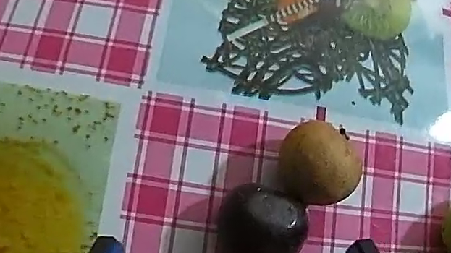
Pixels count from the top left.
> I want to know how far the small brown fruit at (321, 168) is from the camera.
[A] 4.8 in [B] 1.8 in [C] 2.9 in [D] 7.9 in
[A] 4.8 in
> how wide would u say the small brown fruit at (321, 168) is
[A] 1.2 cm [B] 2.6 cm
[B] 2.6 cm
